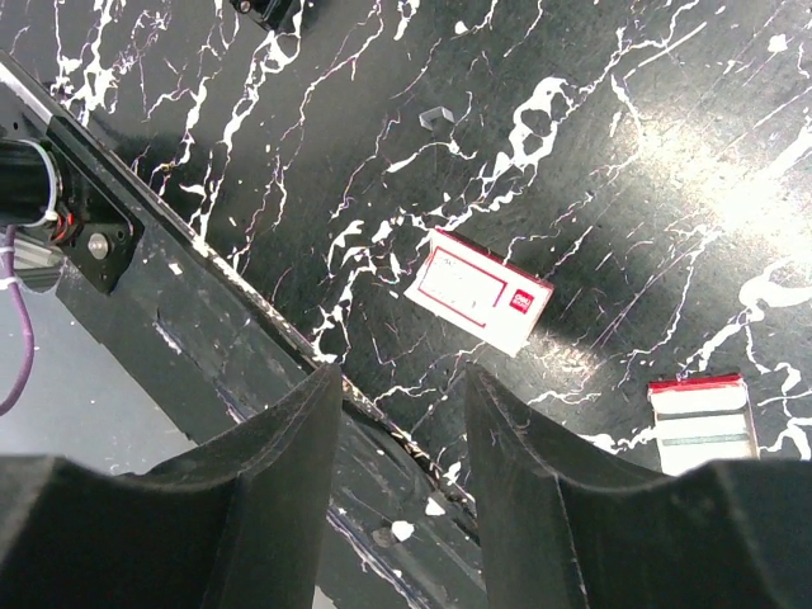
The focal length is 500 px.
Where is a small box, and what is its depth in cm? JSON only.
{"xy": [466, 286], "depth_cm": 25.6}
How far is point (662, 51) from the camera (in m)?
0.215
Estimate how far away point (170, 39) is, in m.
0.324
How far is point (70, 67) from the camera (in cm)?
36.6
